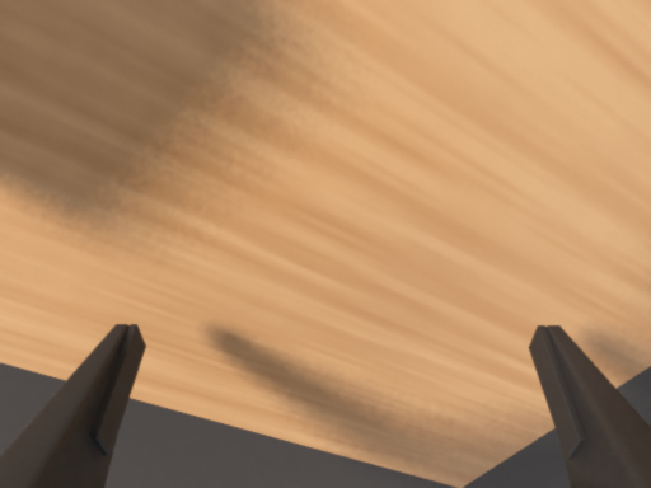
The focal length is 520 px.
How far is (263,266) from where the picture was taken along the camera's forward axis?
128mm

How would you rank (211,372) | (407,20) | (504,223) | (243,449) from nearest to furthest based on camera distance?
1. (407,20)
2. (504,223)
3. (211,372)
4. (243,449)

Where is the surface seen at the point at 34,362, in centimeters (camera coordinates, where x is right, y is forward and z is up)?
(-8.2, 14.6, -3.3)

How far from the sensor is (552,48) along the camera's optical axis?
0.323 feet

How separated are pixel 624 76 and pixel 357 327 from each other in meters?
0.087

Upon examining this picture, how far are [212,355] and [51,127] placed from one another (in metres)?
0.075

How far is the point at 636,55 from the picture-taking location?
0.330 feet

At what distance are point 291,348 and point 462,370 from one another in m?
0.054

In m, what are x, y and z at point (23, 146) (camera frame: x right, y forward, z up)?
(-0.061, 0.104, 0.020)

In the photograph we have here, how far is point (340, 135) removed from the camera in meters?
0.107

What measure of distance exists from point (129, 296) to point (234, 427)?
67mm

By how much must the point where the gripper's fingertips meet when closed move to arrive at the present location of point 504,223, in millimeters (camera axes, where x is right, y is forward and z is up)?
(41, 3, 26)

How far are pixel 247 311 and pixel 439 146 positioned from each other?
6.6 centimetres

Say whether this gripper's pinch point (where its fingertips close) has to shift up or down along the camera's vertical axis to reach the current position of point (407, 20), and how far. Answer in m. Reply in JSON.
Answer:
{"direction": "up", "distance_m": 0.062}

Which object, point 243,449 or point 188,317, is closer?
point 188,317

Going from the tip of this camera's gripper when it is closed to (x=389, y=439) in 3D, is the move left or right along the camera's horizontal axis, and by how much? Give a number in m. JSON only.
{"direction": "right", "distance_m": 0.020}

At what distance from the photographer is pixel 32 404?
0.519 feet

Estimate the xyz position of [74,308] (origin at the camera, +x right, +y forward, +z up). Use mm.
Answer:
(-64, 133, -16)

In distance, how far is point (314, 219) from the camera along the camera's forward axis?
0.120m

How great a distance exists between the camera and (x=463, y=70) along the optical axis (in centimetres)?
10.0

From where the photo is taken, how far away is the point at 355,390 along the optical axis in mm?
164

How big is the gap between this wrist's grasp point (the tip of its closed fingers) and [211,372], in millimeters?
51

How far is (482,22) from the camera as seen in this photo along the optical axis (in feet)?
0.310

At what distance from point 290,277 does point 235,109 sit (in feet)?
0.153

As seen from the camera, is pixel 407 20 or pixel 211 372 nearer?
pixel 407 20

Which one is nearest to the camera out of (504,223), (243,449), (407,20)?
(407,20)
